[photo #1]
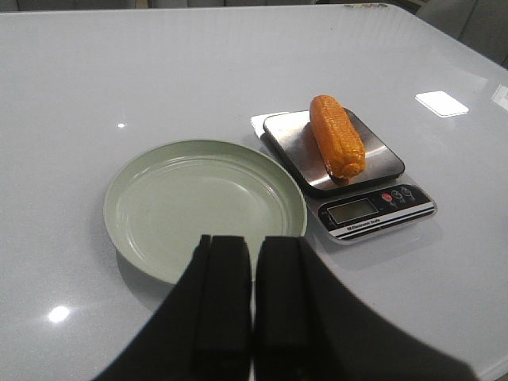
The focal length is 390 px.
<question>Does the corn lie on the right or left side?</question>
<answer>right</answer>
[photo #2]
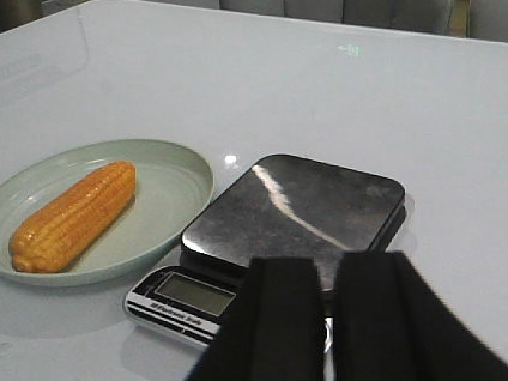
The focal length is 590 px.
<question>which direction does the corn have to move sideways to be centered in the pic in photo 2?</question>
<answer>right</answer>
